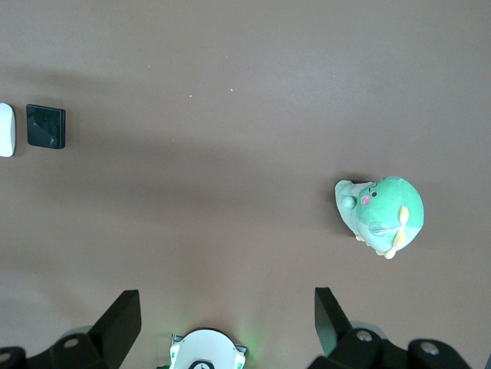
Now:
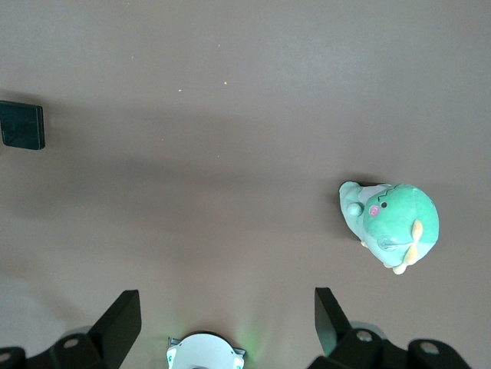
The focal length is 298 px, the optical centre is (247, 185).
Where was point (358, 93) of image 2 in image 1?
[350, 99]
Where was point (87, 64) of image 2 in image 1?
[108, 72]
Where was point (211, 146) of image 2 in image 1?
[217, 147]
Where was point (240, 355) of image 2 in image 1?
[241, 352]
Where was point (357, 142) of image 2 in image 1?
[350, 144]
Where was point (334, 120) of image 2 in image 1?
[329, 123]
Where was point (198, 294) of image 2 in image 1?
[202, 289]
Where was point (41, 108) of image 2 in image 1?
[64, 111]
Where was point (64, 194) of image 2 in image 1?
[80, 191]
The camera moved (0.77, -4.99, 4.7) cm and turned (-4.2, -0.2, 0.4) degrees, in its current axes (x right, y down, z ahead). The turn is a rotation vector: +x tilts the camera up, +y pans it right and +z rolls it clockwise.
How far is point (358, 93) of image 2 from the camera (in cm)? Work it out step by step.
Same point in image 1: (350, 99)
Lens distortion: small
Corrected for the turn = (350, 99) rotated by (4.2, 0.2, -0.4) degrees = (353, 74)
Parallax in y = 74 - 93 = -19 px
Pixels from centre = 74 - 185 = -111 px
Depth = (focal length * move down - pixels from centre * move ahead) / parallax = (298 * (-4.99) - (-111) * 4.7) / (-19) = (-1487.02 - (-521.7)) / (-19) = -965.32 / (-19) = 50.8 cm
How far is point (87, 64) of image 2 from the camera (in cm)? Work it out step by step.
Same point in image 1: (108, 72)
Lens distortion: small
Corrected for the turn = (108, 72) rotated by (4.2, 0.2, -0.4) degrees = (104, 47)
Parallax in x = 104 - 87 = 17 px
Pixels from centre = 104 - 247 = -143 px
Depth = (focal length * move right - pixels from centre * move ahead) / parallax = (298 * 0.77 - (-143) * 4.7) / 17 = (229.46 - (-672.1)) / 17 = 901.56 / 17 = 53.0 cm
